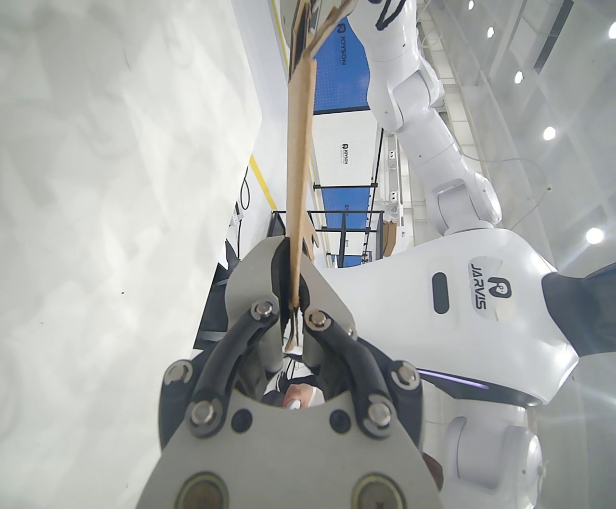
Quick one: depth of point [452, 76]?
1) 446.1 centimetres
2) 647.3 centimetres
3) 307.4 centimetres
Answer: 1
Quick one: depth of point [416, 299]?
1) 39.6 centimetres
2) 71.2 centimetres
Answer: 1
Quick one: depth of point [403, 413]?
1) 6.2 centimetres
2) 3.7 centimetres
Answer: 1
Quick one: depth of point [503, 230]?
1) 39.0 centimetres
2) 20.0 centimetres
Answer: 1
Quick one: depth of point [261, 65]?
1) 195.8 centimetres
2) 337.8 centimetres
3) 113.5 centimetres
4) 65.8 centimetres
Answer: 1
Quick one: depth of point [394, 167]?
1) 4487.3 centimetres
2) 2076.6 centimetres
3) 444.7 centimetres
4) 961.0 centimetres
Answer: 3
